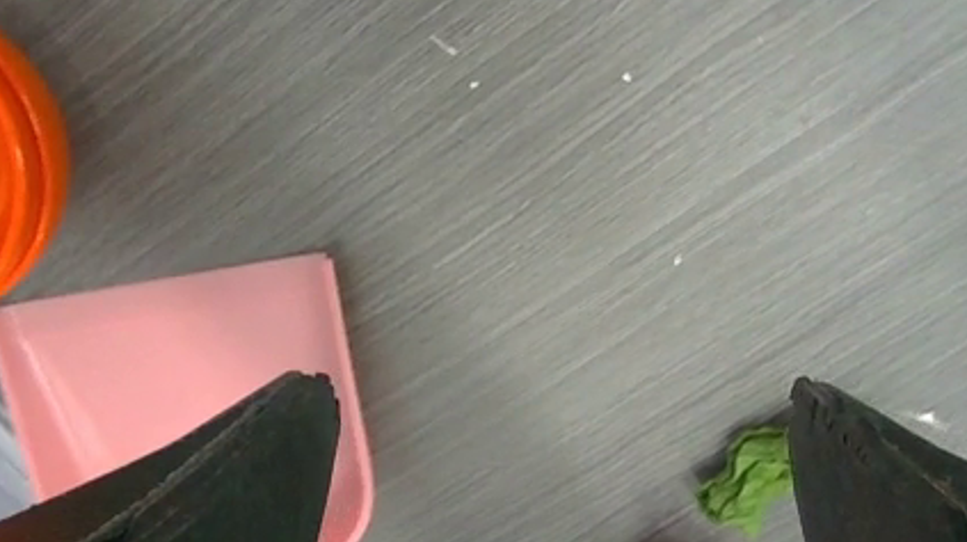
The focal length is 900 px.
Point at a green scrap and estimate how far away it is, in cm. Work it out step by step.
Location: (739, 499)
Edges: (727, 460), (778, 495)
Span in the image = √((778 - 727)² + (495 - 460)²) = 62 px
True span ≈ 2.5 cm
Depth = focal length × true span / span in the image = 900 × 2.5 / 62 = 36.3 cm
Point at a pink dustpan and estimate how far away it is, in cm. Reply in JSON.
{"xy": [113, 373], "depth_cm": 36.7}
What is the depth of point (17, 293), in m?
0.356
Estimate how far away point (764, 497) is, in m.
0.362
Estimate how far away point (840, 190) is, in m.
0.340
